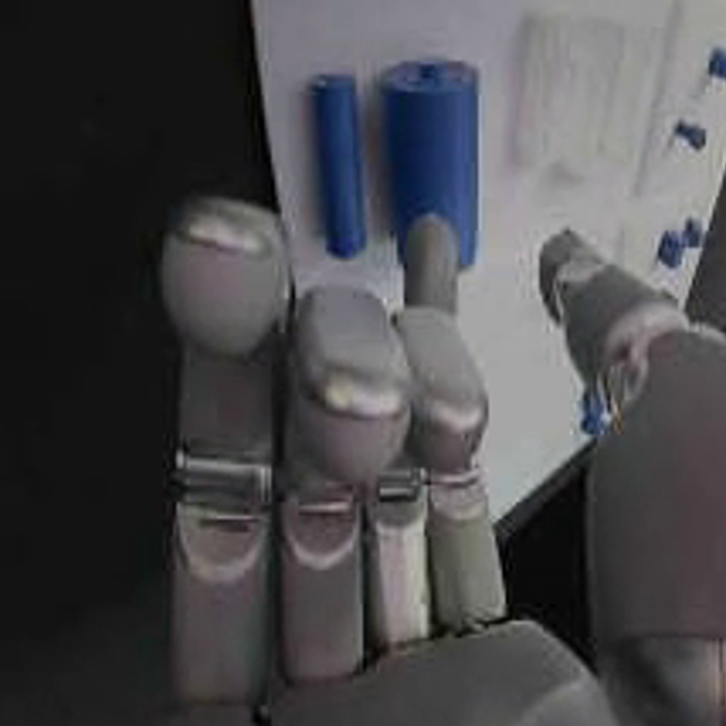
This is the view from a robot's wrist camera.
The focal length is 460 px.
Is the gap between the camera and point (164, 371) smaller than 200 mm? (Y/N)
Y.
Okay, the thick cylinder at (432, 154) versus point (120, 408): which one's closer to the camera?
The thick cylinder at (432, 154) is in front.
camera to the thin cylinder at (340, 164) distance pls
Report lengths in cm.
Somewhere near 14.6 cm.
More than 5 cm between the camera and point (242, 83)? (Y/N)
Y.
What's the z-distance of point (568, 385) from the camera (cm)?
Estimated at 32.2 cm.
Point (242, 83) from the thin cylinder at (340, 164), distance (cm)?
Looks like 3.8 cm.
